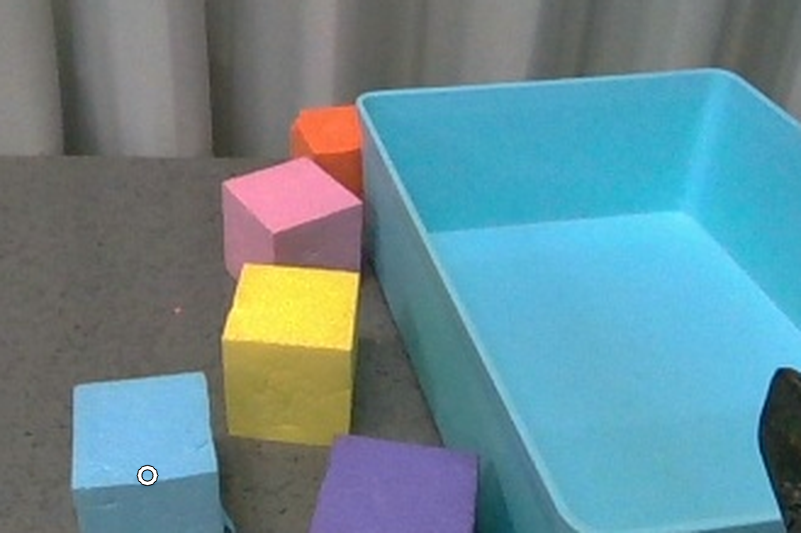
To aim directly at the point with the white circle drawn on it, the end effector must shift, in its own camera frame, down.
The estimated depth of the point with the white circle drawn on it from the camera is thirty-seven centimetres.
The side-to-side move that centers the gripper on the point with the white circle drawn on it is five centimetres to the left.
